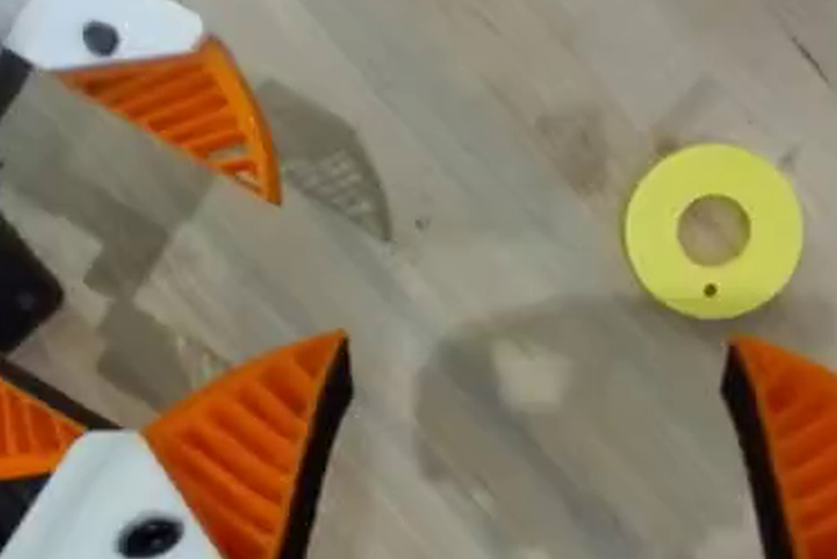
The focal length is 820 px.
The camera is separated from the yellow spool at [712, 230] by 42.8cm.
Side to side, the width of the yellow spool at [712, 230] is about 8.9cm.
